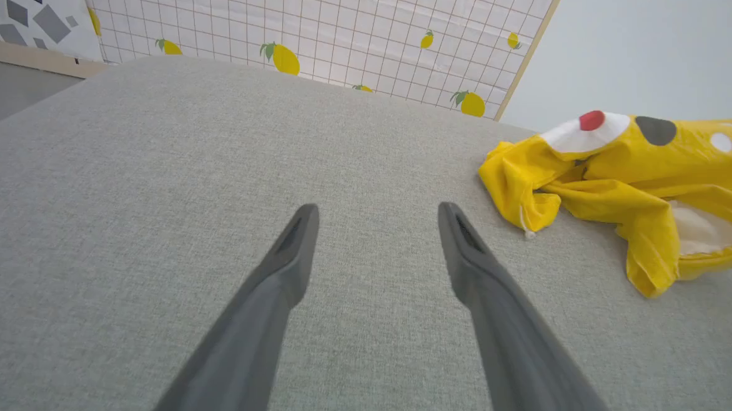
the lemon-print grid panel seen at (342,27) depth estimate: 79.9 cm.
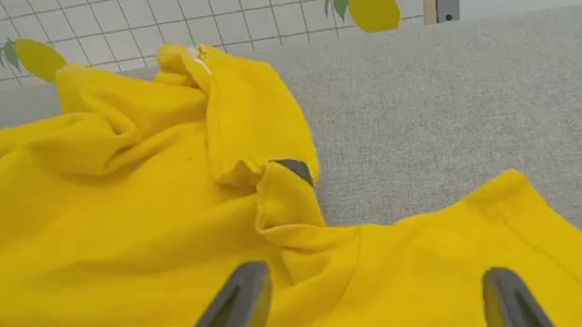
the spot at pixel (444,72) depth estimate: 31.4 cm.
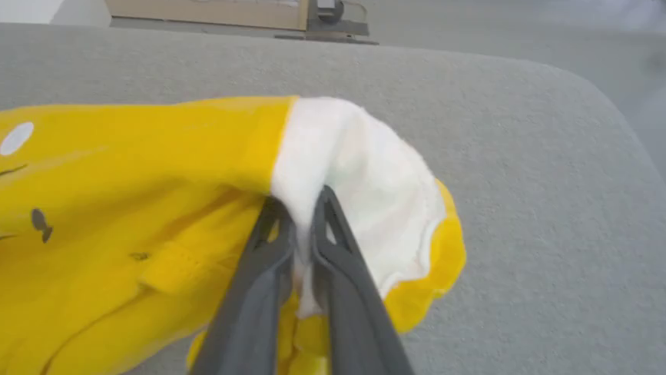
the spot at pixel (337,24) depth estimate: 88.2 cm.
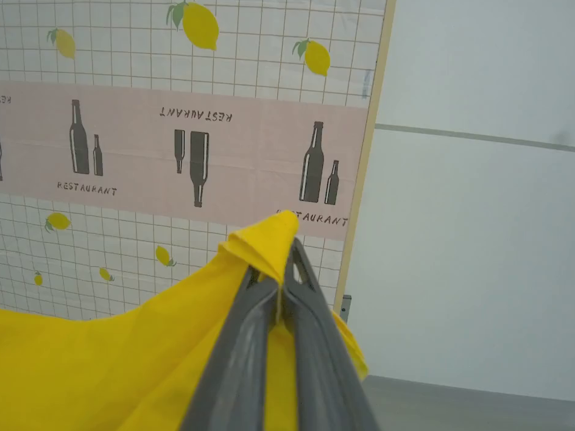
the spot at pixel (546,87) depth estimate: 73.8 cm.
